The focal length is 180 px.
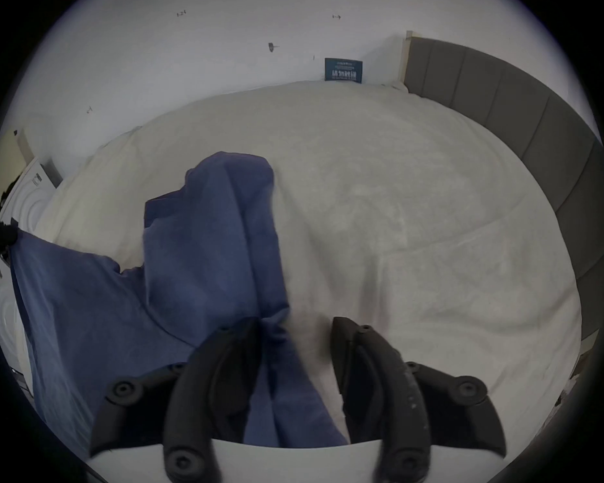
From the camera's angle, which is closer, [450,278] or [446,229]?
[450,278]

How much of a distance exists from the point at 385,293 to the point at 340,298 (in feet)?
0.09

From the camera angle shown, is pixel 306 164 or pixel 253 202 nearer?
pixel 253 202

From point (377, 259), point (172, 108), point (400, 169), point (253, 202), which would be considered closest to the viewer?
point (377, 259)

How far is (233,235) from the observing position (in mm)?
120

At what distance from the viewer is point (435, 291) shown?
3.78 inches

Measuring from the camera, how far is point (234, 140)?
0.694 feet

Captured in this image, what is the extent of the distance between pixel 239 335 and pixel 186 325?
0.151 ft

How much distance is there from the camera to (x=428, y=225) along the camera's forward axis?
12.4 centimetres

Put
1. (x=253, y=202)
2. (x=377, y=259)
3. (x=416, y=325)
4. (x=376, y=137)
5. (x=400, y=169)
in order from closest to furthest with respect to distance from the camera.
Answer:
(x=416, y=325), (x=377, y=259), (x=253, y=202), (x=400, y=169), (x=376, y=137)

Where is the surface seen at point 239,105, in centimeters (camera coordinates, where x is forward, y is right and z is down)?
(33.3, -14.2, -31.3)

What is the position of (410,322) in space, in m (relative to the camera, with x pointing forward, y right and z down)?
(0.088, 0.063, 0.047)

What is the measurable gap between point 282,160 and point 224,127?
0.17 m

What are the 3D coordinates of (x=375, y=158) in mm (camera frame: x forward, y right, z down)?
(172, 77, -87)

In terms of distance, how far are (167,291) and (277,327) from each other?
7.9 cm

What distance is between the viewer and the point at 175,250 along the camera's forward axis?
0.11 metres

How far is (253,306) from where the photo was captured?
0.353 feet

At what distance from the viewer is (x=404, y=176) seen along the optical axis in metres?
0.16

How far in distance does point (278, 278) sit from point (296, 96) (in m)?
0.44

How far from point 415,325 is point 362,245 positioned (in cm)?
6.1

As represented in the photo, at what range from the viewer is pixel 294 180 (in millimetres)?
155

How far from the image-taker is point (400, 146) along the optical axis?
19.1cm
